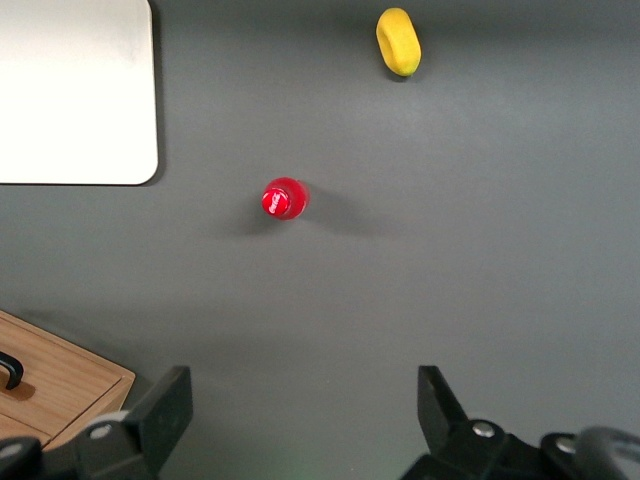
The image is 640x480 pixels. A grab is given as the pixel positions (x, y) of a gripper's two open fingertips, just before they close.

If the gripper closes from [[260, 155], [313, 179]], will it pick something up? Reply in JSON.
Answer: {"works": false, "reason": "misses"}

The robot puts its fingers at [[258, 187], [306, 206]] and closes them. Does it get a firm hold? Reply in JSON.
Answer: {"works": true}

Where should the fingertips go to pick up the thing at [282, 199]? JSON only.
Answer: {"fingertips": [[269, 233], [296, 169]]}

